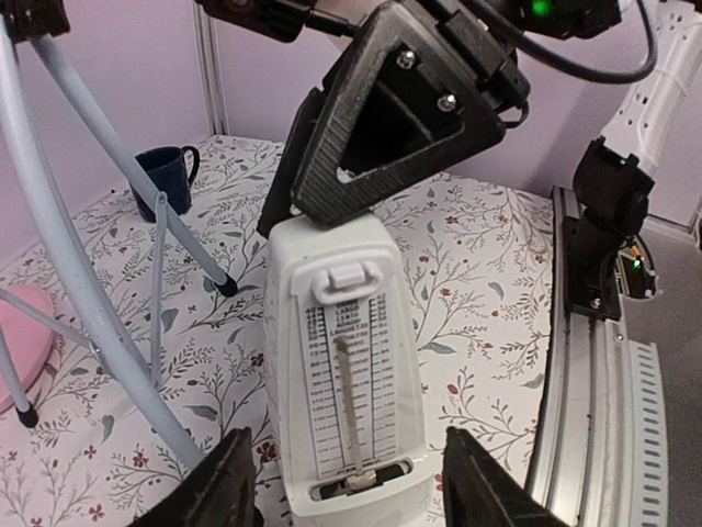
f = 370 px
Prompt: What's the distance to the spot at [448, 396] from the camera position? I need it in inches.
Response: 11.1 inches

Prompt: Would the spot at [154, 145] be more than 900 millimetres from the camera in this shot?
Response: No

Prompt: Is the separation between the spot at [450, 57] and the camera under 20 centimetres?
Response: Yes

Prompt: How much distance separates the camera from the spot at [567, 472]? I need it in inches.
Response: 8.5 inches

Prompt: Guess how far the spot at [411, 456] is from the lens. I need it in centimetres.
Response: 17.4 centimetres

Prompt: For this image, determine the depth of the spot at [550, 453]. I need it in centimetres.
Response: 23.1 centimetres

